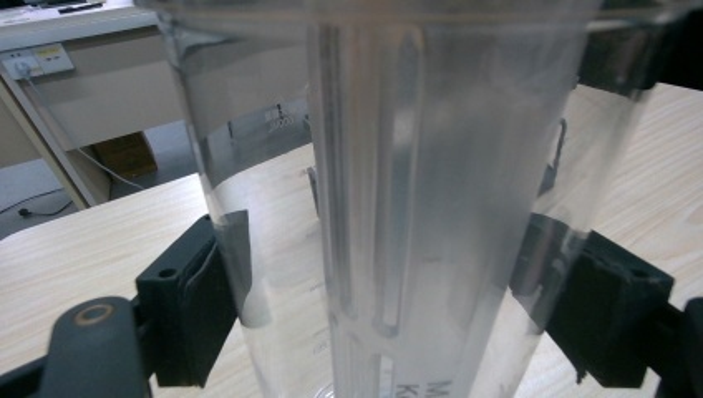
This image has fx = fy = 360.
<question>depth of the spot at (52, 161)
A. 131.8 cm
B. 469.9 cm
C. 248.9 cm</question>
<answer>A</answer>
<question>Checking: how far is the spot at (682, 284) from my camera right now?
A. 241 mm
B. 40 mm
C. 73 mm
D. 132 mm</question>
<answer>A</answer>
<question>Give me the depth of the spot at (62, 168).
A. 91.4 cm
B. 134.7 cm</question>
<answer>B</answer>
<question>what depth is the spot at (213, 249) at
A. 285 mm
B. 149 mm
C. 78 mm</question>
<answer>C</answer>
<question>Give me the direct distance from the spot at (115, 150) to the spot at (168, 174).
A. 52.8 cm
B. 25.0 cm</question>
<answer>B</answer>
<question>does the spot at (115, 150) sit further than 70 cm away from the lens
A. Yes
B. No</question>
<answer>A</answer>
